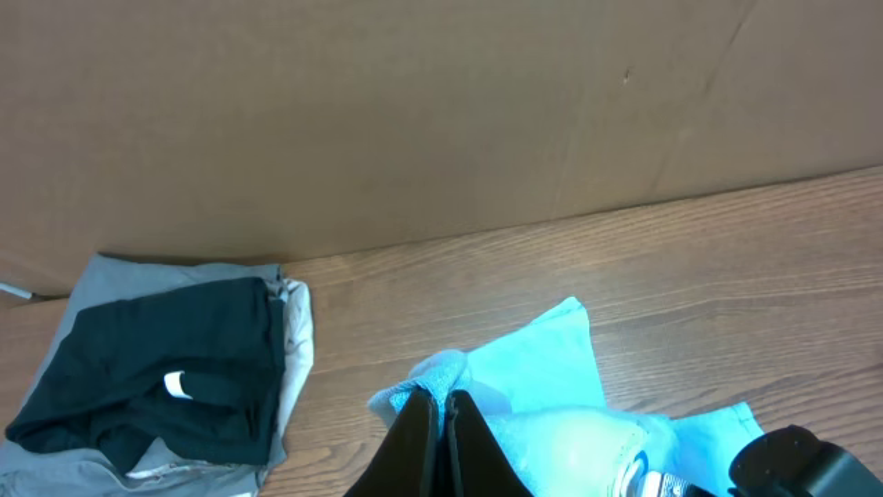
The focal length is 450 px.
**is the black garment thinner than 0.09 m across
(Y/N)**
N

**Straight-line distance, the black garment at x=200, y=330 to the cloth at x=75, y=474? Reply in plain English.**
Straight line: 0.17 m.

